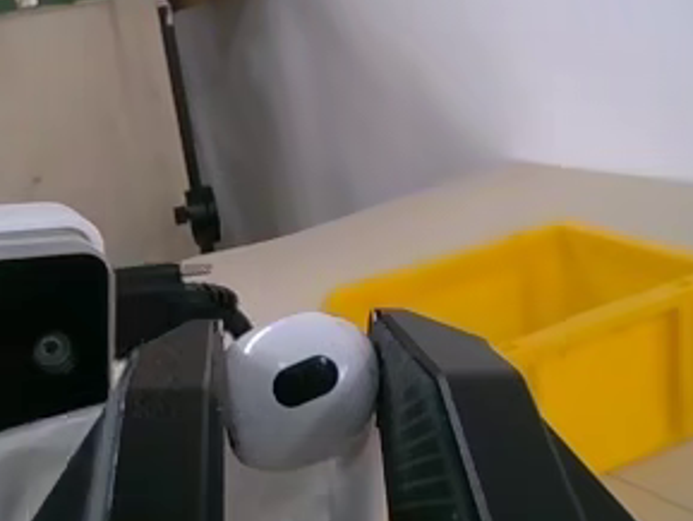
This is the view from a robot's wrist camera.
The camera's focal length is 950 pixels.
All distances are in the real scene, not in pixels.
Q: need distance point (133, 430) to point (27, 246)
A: Around 11 cm.
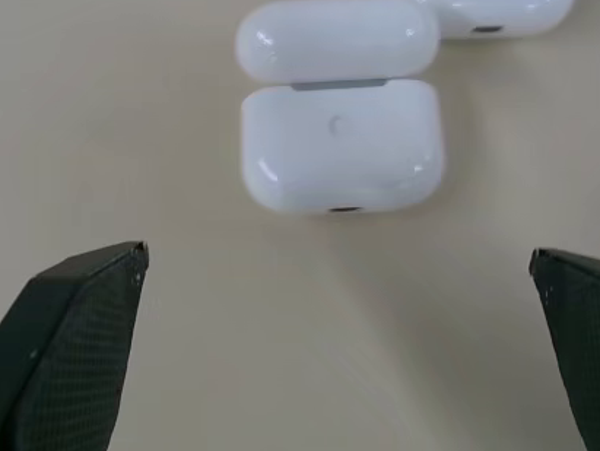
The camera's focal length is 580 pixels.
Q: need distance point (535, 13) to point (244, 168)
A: Around 9 cm.
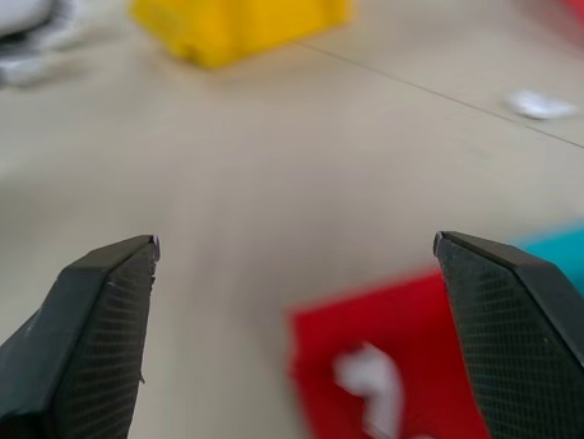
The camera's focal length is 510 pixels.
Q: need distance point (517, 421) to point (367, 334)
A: Around 12 cm.
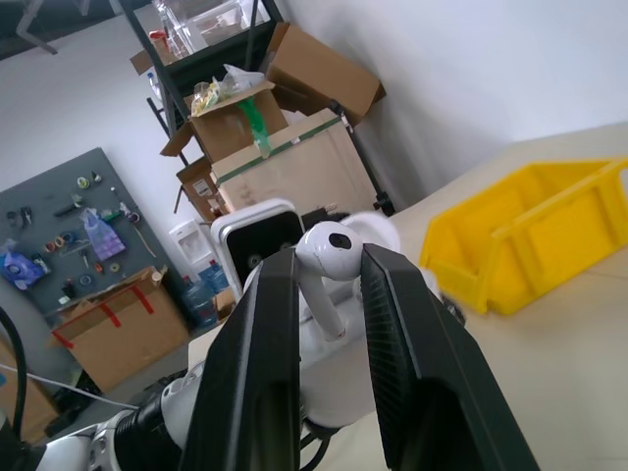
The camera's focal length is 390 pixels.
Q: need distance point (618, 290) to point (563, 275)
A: Around 4 cm.
